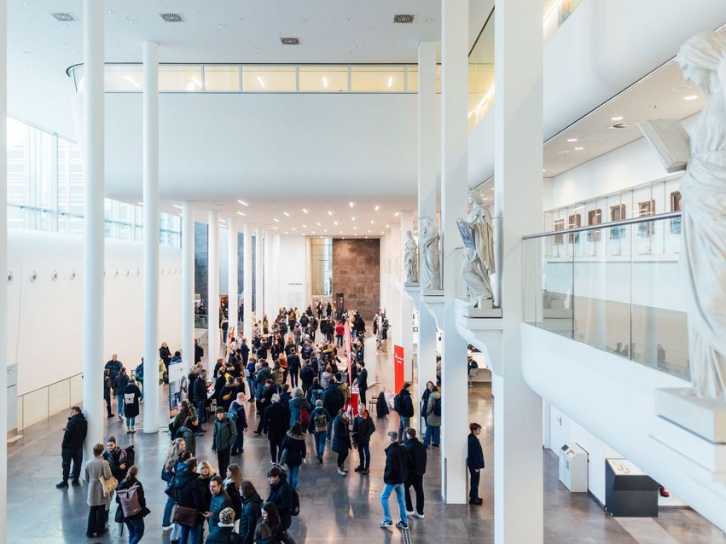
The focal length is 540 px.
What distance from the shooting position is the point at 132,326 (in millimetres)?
21121

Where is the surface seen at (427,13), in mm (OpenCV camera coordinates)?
(1528, -6107, 12768)

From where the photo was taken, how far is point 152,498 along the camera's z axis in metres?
9.19

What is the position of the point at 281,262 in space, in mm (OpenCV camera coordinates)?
(-6813, -826, 45593)

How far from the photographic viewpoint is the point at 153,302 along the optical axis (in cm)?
1334

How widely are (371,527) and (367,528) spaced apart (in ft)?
0.24

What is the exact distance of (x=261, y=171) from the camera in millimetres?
16903

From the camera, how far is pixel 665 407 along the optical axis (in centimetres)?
248

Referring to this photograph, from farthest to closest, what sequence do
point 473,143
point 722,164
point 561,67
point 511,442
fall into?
point 473,143 → point 561,67 → point 511,442 → point 722,164

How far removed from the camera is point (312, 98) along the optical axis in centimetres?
1593

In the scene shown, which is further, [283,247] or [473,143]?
[283,247]

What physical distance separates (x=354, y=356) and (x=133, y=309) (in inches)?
361

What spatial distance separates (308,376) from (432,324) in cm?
359

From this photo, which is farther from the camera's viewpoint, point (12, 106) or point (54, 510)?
point (12, 106)

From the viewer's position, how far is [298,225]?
3456 cm

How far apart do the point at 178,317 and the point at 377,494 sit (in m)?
19.6

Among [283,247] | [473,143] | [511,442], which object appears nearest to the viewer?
[511,442]

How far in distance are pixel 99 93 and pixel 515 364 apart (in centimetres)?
881

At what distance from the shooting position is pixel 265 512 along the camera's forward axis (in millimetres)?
5960

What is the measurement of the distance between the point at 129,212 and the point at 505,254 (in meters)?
26.3

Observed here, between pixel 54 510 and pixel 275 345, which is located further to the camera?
pixel 275 345

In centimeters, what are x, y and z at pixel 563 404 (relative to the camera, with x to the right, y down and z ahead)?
(165, 109, 447)

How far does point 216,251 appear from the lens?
23.7m
